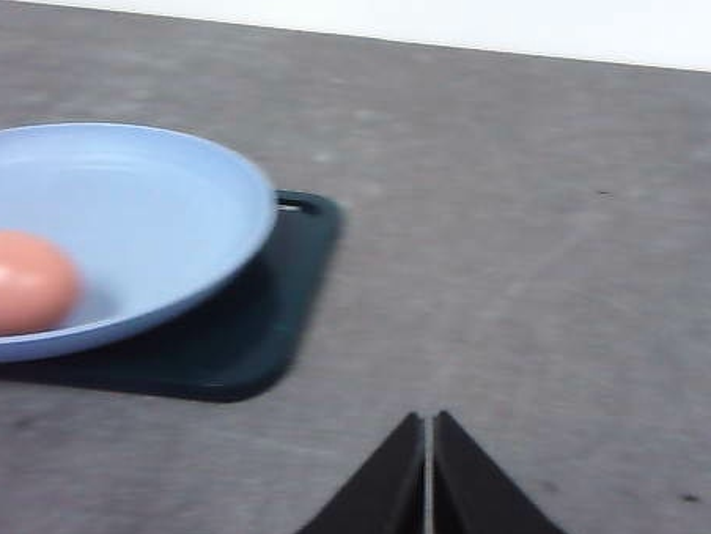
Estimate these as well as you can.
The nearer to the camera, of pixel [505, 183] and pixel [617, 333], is pixel [617, 333].
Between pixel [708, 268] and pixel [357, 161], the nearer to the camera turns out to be pixel [708, 268].
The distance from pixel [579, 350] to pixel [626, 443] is 5.7 centimetres.
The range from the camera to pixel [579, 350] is 32.6 centimetres.
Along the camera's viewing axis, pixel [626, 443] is 27.9 centimetres out.
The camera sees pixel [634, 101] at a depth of 61.4 centimetres.
